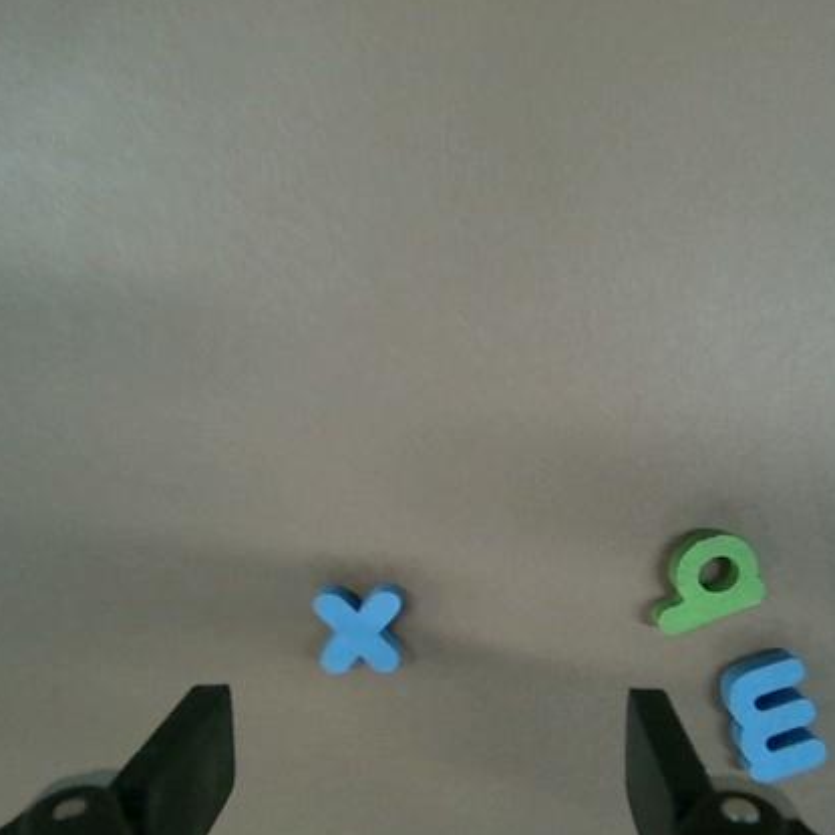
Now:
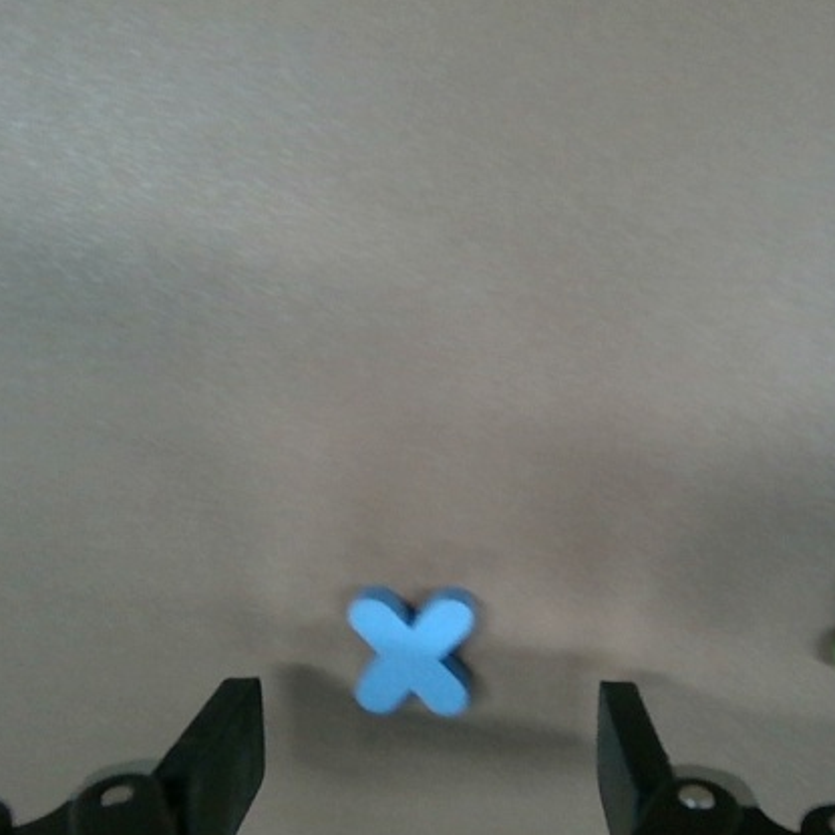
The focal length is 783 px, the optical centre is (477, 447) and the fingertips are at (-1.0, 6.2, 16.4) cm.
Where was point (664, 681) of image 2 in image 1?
[537, 642]
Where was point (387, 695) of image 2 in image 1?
[342, 660]
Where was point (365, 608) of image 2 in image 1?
[324, 600]
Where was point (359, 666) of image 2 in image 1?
[322, 641]
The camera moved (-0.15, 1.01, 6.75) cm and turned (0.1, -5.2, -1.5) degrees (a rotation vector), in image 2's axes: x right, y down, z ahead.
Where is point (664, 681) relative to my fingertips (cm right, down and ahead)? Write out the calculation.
Same point in image 1: (537, 642)
Lens distortion: small
Corrected for the turn = (537, 642) rotated by (-0.1, 5.2, 1.5) degrees = (604, 648)
Parallax in x = 604 - 664 = -60 px
Pixels from centre = 604 - 477 = 127 px
Depth = (focal length * move right - pixels from centre * move ahead) / parallax = (783 * (-0.15) - 127 * 6.75) / (-60) = (-117.45 - 857.25) / (-60) = -974.7 / (-60) = 16.2 cm
Right of the camera = (x - centre x) * depth / focal length = (664 - 477) * 16.2 / 783 = 3.9 cm
Down from the camera = (y - centre y) * depth / focal length = (681 - 447) * 16.2 / 783 = 4.8 cm
Offset = (right, down, depth) - fingertips = (3.9, 4.8, 16.2) - (-1.0, 6.2, 16.4) = (4.9, -1.4, -0.2) cm
Between the fingers? maybe
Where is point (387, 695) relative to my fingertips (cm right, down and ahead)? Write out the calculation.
Same point in image 1: (342, 660)
Lens distortion: small
Corrected for the turn = (342, 660) rotated by (-0.1, 5.2, 1.5) degrees = (409, 656)
Parallax in y = 656 - 695 = -39 px
Pixels from centre = 656 - 447 = 209 px
Depth = (focal length * move down - pixels from centre * move ahead) / parallax = (783 * 1.01 - 209 * 6.75) / (-39) = (790.83 - 1410.75) / (-39) = -619.92 / (-39) = 15.9 cm
Right of the camera = (x - centre x) * depth / focal length = (387 - 477) * 15.9 / 783 = -1.8 cm
Down from the camera = (y - centre y) * depth / focal length = (695 - 447) * 15.9 / 783 = 5.0 cm
Offset = (right, down, depth) - fingertips = (-1.8, 5.0, 15.9) - (-1.0, 6.2, 16.4) = (-0.8, -1.2, -0.5) cm
Between the fingers? maybe
